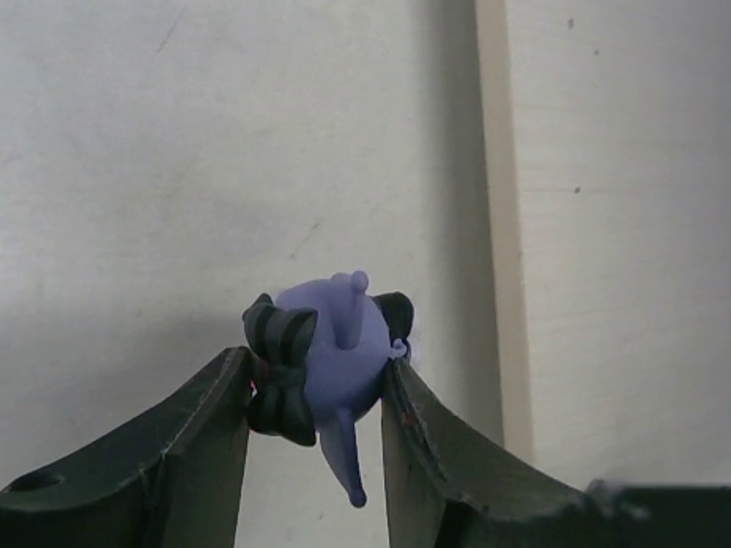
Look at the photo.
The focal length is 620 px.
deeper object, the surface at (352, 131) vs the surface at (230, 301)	the surface at (352, 131)
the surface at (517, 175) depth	26 cm
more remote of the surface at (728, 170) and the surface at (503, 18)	the surface at (728, 170)
